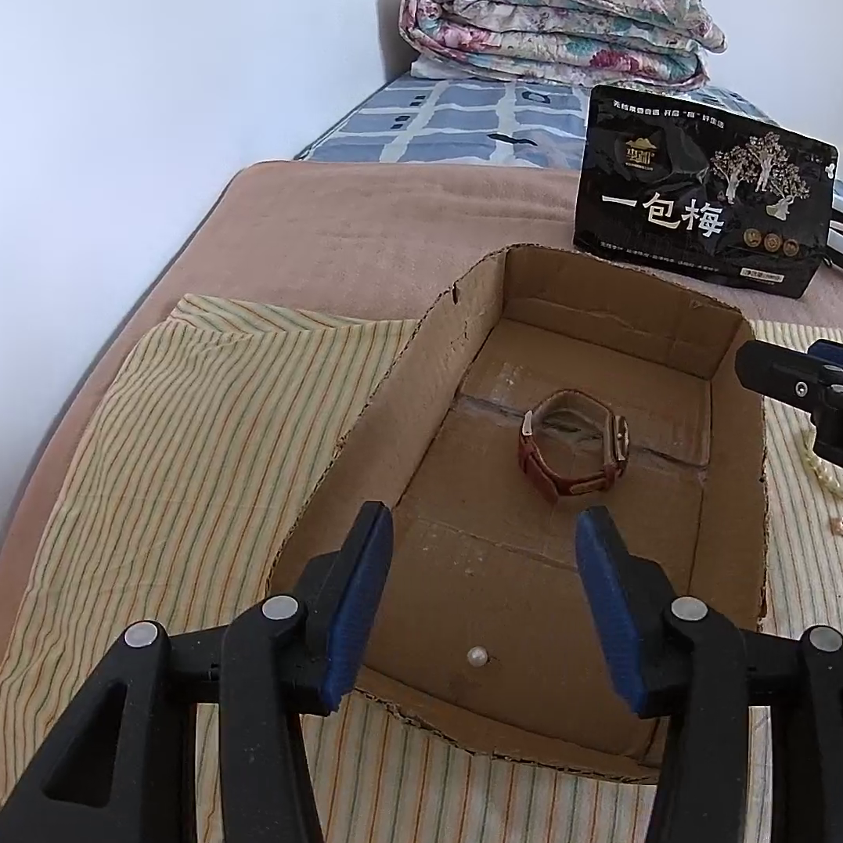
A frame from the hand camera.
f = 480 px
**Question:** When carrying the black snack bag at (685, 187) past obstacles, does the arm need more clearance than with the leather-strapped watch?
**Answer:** Yes

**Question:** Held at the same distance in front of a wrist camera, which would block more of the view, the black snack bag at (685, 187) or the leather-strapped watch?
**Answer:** The black snack bag

